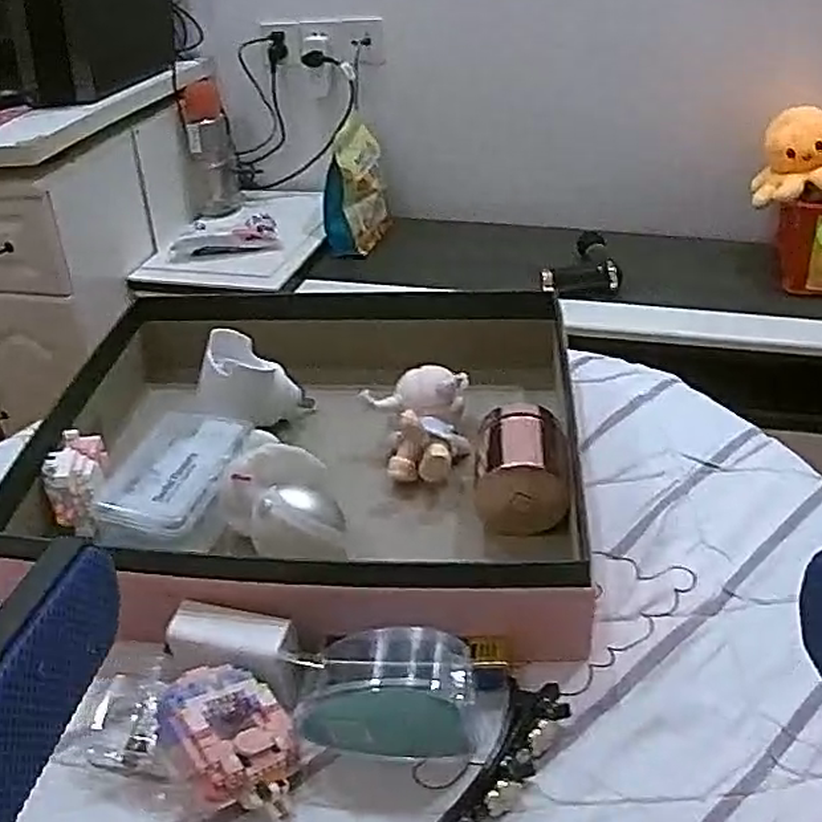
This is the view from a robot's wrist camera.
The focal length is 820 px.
Q: If the image were rotated 180 degrees, which side would the white charger at pixel (226, 633) be on, right or left?
A: right
Q: From this camera angle, which side of the small doll at pixel (424, 424) should you avoid searching to find the white charger at pixel (226, 633): right or left?
A: right
Q: Sorting items by how far they are from the camera, farthest first, does the small doll at pixel (424, 424) come after the black studded hair clip at pixel (491, 789)?
A: no
